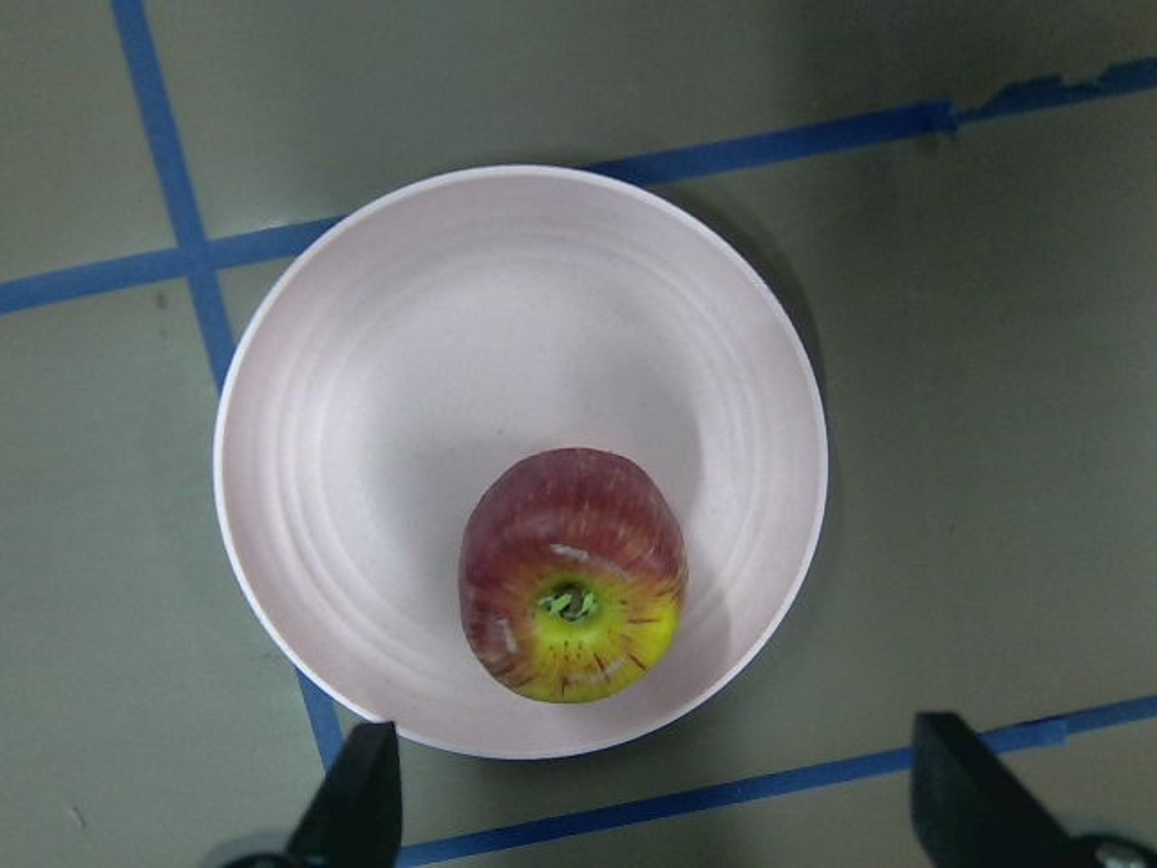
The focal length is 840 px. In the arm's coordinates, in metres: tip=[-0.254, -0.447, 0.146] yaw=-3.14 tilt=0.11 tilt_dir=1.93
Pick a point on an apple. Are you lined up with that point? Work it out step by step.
Apple: pixel (572, 565)
Going straight down, the gripper lands at: (618, 589)
Error right in the image ≈ -0.013 m
Error up in the image ≈ 0.007 m
Image right, in the arm's axes = (cos(yaw), sin(yaw)) = (cos(-3.14), sin(-3.14)) = (-1.000, -0.002)
Image up, in the arm's axes = (-sin(yaw), cos(yaw)) = (0.002, -1.000)
Move = error right × image right + error up × image up = -0.013 × (-1.000, -0.002) + 0.007 × (0.002, -1.000) = (0.013, -0.007) m
New position = tip + move = (-0.254, -0.447) + (0.013, -0.007) = (-0.241, -0.454) m
Distance to move = √(0.013² + (-0.007)²) = 0.015 m
Lined up (within 0.02 m)? 0.015 < 0.02, so yes
